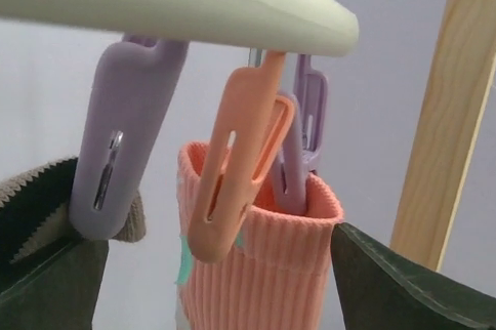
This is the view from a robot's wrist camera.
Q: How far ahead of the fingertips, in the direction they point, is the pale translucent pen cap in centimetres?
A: I can't tell, because I don't see any pale translucent pen cap.
